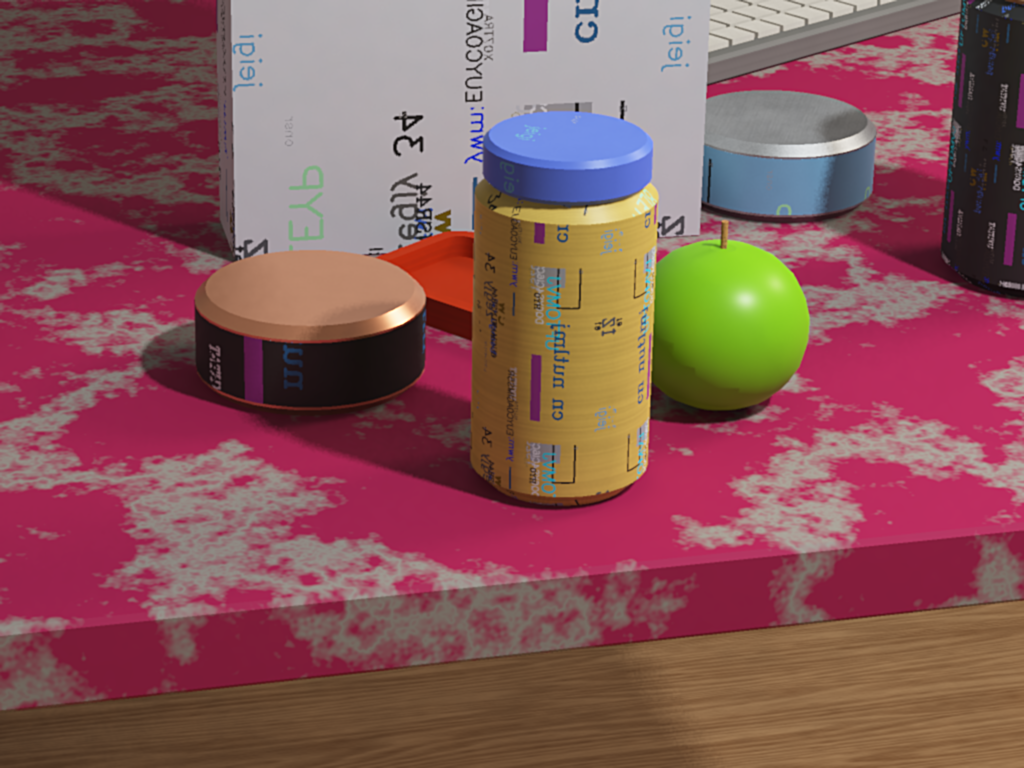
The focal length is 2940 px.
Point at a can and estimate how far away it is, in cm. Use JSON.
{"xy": [785, 156], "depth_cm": 124.3}
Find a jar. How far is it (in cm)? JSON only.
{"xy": [563, 307], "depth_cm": 96.2}
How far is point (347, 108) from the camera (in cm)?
118.6
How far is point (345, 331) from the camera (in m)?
1.049
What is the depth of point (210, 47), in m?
1.480
